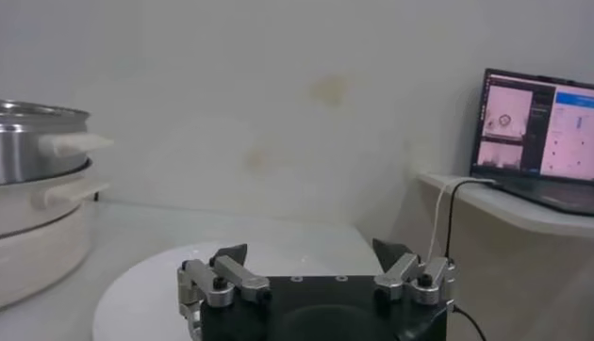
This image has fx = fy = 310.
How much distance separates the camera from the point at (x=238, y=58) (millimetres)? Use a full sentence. Measured from the camera, the point at (x=238, y=58) is 691 mm away.
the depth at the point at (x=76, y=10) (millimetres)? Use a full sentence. The image puts the point at (x=76, y=10) at a depth of 672 mm.
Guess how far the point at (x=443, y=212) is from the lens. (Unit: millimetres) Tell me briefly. The point at (x=443, y=212) is at a depth of 739 mm.
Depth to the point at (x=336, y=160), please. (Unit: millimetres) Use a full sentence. From the lens, the point at (x=336, y=160) is about 748 mm away.
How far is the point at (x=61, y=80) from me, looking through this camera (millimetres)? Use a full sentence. The distance from the camera to the point at (x=61, y=80) is 688 mm.
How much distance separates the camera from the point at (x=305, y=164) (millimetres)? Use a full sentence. From the lens, the point at (x=305, y=164) is about 744 mm away.
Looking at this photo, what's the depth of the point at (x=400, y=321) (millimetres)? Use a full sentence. The distance from the camera to the point at (x=400, y=321) comes out to 132 mm.
